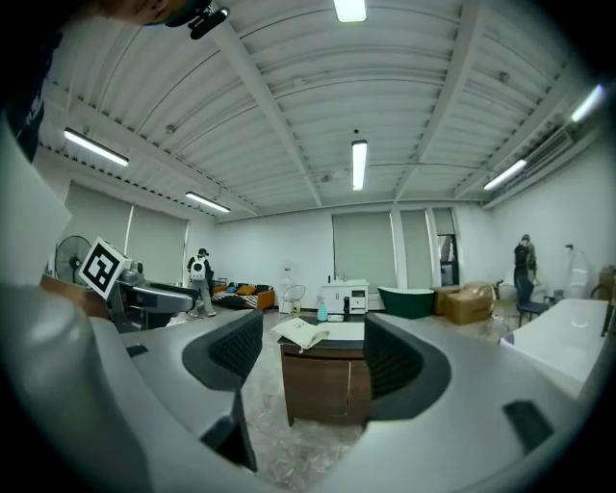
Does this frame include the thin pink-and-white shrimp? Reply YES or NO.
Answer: NO
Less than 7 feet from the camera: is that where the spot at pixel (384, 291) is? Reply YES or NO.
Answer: NO
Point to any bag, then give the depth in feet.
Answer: (301, 331), 2.5 feet
